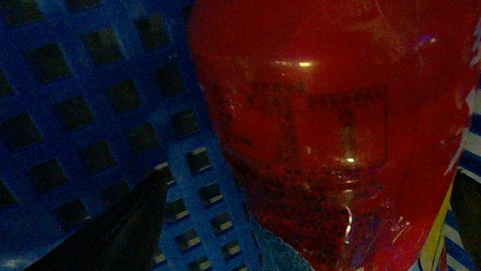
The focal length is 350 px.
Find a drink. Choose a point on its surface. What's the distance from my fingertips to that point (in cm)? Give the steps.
Where the fingertips would meet: at (304, 185), depth ≈ 10.0 cm
Drink: at (336, 112), depth ≈ 6.1 cm
Forward = object depth - fingertip depth = 6.1 - 10.0 = -3.9 cm
Right of the fingertips ≈ 0.3 cm
Down from the fingertips ≈ -2.2 cm
Distance = √(forward² + right² + down²) = √((-3.9)² + 0.3² + (-2.2)²) = 4.5 cm
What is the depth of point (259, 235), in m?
0.090
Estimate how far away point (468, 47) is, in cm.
6.3
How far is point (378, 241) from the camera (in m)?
0.077
